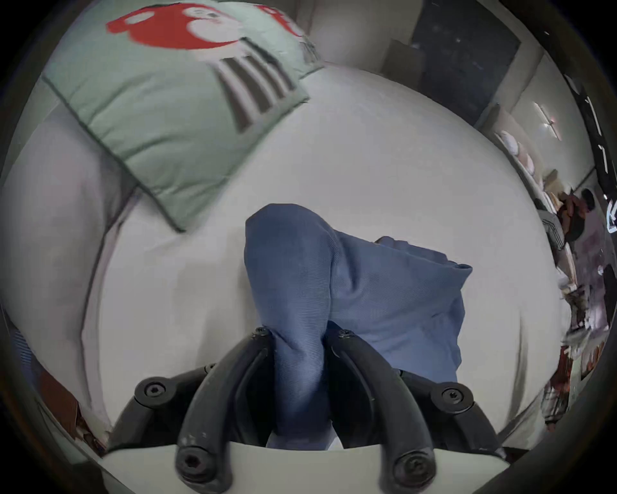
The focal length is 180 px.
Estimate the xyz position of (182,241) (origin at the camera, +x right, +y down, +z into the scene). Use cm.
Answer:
(-15.0, -0.6, 18.3)

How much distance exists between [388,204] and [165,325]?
1.062 ft

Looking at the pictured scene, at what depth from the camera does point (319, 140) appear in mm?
290

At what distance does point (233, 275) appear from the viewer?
0.583ft

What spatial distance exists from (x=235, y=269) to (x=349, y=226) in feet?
0.466

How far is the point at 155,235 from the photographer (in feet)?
0.589

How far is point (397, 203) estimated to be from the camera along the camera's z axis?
0.249m

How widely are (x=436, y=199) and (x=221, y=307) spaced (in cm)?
36.4

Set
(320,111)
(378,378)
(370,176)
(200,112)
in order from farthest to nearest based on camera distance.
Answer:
(320,111)
(370,176)
(200,112)
(378,378)

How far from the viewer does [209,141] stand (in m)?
0.163

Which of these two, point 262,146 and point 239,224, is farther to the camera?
point 262,146

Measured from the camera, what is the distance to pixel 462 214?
0.883 ft

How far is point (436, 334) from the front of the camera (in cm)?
15.8

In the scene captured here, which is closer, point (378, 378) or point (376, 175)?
point (378, 378)

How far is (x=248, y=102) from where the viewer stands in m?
0.186

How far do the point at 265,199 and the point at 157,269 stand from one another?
15.9cm

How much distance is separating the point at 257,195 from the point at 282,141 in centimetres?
12.6

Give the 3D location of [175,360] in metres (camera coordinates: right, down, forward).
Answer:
(-0.142, 0.121, 0.134)

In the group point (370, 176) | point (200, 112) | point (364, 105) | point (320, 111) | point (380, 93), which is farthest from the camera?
point (380, 93)

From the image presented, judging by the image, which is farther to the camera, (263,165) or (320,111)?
(320,111)

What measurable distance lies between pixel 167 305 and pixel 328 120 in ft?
1.395

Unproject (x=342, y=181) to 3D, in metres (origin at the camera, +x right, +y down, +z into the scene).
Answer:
(0.048, -0.095, 0.252)

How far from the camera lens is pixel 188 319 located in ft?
0.502
